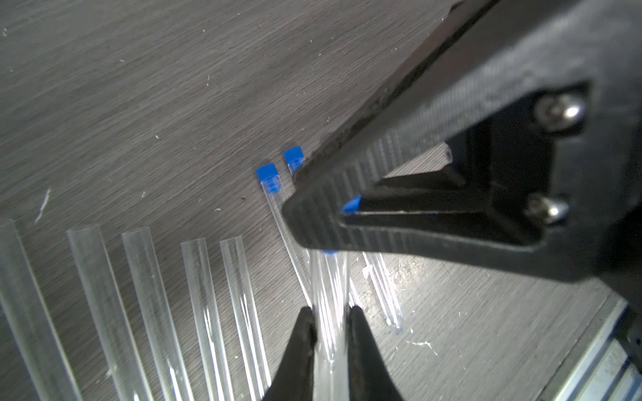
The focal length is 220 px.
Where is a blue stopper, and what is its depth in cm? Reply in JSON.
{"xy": [266, 171], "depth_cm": 17.3}
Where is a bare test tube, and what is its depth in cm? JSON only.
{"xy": [92, 263], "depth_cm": 15.4}
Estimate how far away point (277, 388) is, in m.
0.061
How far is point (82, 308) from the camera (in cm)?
15.1
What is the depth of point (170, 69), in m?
0.181
